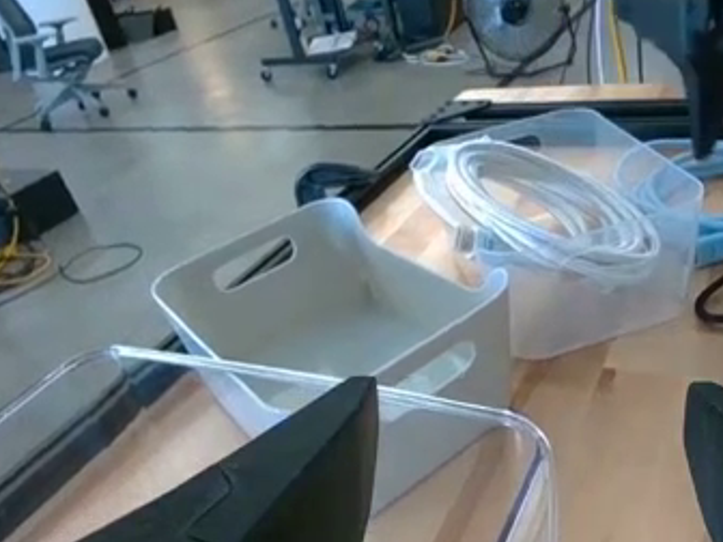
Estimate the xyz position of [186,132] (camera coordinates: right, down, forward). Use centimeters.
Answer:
(-103.9, -84.1, 446.8)

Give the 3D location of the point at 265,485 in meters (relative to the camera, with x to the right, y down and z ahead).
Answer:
(-0.009, 0.022, 0.073)

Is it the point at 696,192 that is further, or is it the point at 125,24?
the point at 125,24

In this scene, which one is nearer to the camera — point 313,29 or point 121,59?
point 313,29

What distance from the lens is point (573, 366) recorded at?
1.289ft

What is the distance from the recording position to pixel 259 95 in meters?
4.779

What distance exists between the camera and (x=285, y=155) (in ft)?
12.129

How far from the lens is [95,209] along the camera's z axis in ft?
12.022

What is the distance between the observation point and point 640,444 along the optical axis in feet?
1.082

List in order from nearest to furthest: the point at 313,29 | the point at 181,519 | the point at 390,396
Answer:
the point at 181,519 → the point at 390,396 → the point at 313,29

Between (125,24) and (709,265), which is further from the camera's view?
(125,24)

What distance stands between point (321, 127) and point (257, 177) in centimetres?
61.3

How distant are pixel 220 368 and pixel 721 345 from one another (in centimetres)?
27.3

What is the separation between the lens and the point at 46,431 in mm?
443

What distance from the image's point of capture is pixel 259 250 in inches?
18.99

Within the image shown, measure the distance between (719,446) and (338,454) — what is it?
50mm

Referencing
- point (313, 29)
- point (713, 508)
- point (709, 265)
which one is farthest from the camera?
point (313, 29)

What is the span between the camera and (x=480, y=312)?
33.0cm

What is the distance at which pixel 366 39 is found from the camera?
196.97 inches

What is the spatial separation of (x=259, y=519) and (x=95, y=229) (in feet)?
11.751

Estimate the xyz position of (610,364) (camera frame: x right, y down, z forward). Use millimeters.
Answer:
(143, 54, 384)

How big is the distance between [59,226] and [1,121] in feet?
7.227

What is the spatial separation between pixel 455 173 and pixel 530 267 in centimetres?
8.3
